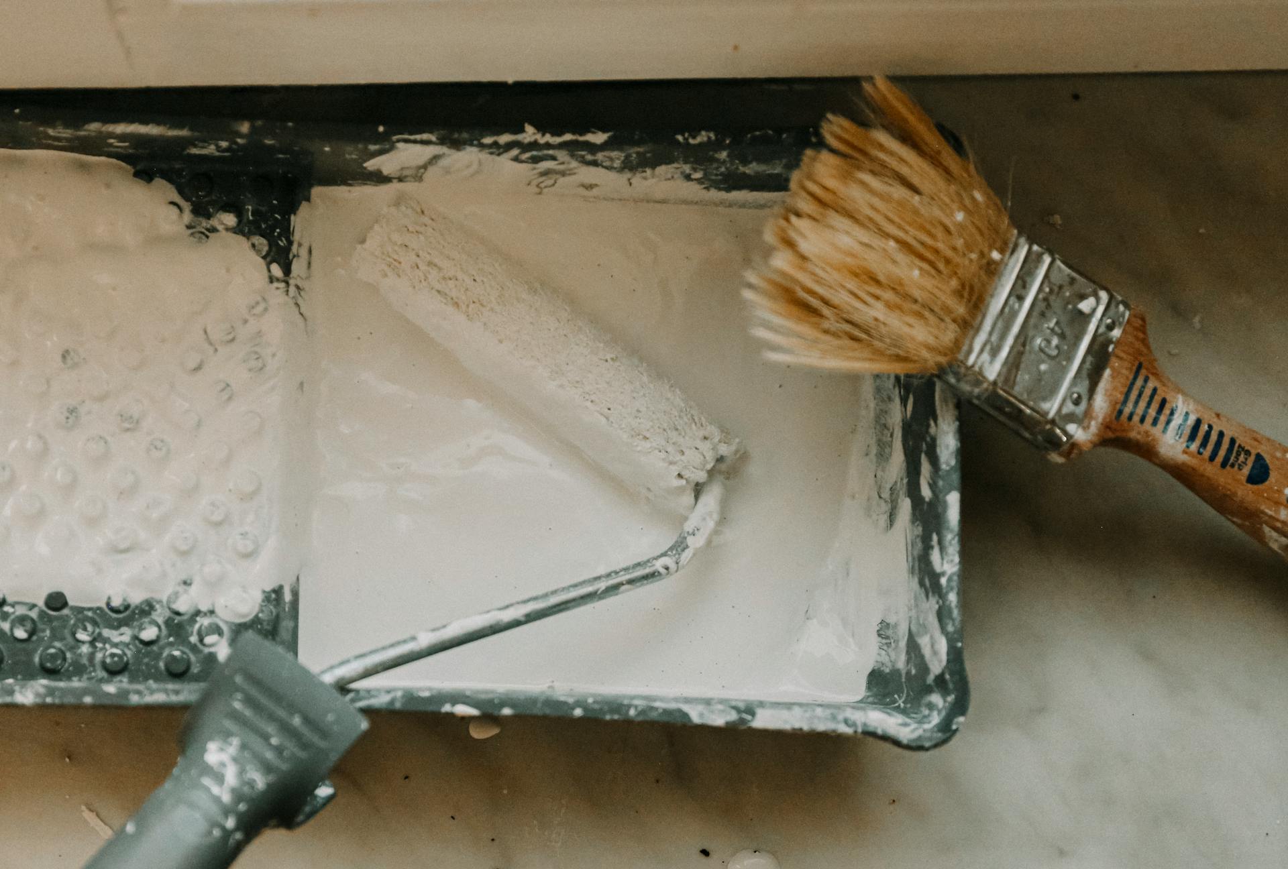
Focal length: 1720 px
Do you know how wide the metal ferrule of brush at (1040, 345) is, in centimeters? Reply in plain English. Looks like 4.1 cm.
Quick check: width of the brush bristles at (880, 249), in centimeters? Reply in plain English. Approximately 6.0 cm.
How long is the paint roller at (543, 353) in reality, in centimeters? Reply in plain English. 10.5 cm, roughly.
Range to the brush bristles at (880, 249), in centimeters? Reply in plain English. I'd estimate 38.7 cm.
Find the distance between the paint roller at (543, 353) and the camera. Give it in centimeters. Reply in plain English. I'd estimate 43.0 cm.
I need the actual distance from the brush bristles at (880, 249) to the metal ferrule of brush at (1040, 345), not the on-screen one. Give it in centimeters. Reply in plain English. approx 4.2 cm
